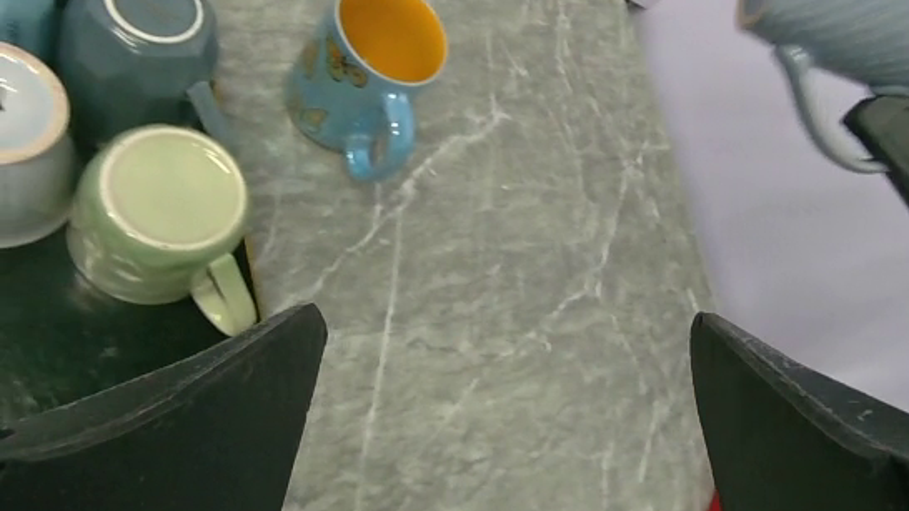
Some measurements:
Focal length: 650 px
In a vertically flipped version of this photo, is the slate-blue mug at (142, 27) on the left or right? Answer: left
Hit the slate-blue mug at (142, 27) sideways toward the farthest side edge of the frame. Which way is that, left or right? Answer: right
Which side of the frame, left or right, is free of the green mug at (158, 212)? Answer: right
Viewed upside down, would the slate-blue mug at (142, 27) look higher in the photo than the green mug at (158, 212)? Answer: no
